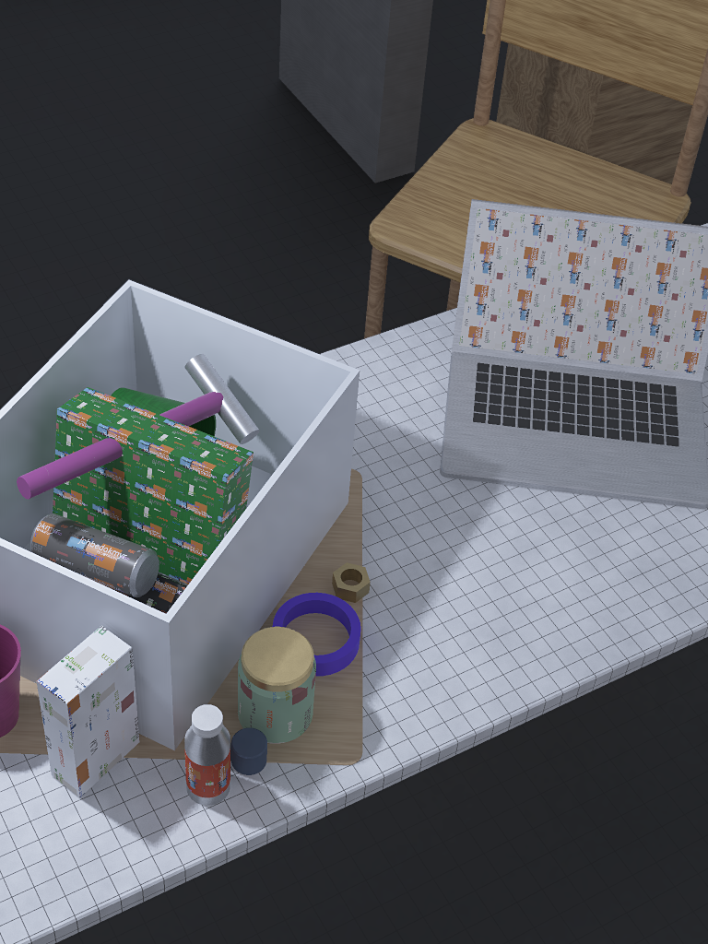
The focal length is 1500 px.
<question>Quick check: how far is the jar at x=277, y=683 from the cylinder at x=249, y=751?</question>
<answer>0.08 m</answer>
<question>i need the depth for the box at x=89, y=710</question>
<answer>1.44 m</answer>
<question>How far back from the lens is the bottle at x=207, y=757?</question>
<answer>1.46 m</answer>
<question>which is nearer, pixel x=113, y=183 or the cylinder at x=249, y=751</question>
<answer>The cylinder at x=249, y=751</answer>
<question>I want the one farther from the camera, the jar at x=277, y=683 or pixel x=617, y=289.</question>
<answer>Pixel x=617, y=289</answer>
<question>Depth of pixel x=17, y=467 from the viewer?</question>
<answer>1.65 m</answer>
